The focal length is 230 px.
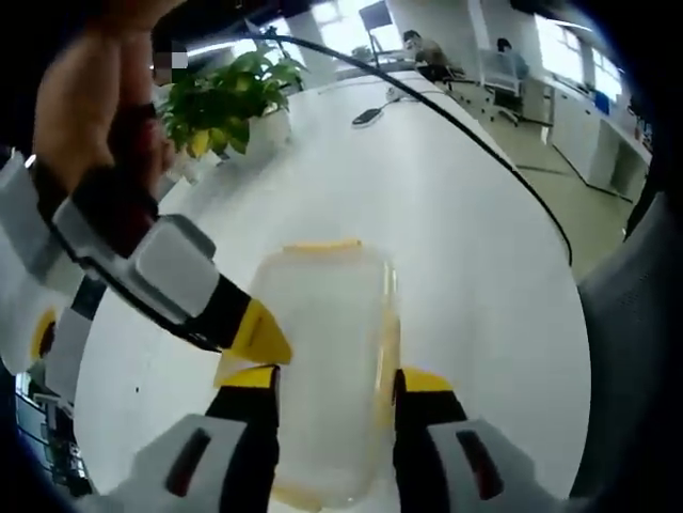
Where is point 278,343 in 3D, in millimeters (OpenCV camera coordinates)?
(-27, 36, 95)

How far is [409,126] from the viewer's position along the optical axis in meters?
0.42

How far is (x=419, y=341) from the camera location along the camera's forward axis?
6.93 inches

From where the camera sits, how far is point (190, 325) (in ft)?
0.20

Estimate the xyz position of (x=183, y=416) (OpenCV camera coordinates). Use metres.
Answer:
(-0.193, 0.188, 0.181)

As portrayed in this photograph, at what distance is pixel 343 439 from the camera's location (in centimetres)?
14.3

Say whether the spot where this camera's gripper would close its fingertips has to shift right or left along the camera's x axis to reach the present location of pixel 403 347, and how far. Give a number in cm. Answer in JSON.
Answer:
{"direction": "right", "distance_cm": 5.8}

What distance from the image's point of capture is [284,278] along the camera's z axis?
0.851 feet

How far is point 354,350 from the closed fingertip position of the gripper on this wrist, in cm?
7.1

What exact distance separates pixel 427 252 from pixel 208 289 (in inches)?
8.33

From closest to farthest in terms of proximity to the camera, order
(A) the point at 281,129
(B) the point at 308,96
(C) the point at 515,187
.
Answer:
1. (C) the point at 515,187
2. (A) the point at 281,129
3. (B) the point at 308,96

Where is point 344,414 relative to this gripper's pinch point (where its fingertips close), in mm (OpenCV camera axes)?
(7, 72, 33)

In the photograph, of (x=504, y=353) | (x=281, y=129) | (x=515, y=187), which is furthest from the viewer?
(x=281, y=129)

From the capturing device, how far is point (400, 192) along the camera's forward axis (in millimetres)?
289

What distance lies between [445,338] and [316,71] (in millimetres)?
4676

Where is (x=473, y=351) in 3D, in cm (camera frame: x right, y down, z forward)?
(11.4, 7.3, 15.5)

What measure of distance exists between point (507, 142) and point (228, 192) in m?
2.67

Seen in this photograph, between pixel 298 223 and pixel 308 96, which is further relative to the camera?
pixel 308 96

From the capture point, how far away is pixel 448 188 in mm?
270

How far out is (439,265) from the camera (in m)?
0.21

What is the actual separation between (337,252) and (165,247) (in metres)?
0.21

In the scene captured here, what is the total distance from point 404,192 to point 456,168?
0.11 meters

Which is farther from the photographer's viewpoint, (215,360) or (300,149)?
(300,149)

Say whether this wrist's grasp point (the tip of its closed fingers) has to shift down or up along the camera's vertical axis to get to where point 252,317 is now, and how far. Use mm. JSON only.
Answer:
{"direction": "up", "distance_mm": 30}

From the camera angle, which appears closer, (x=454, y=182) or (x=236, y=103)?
(x=454, y=182)

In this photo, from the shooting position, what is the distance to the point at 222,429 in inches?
1.83

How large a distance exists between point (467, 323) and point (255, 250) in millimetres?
278
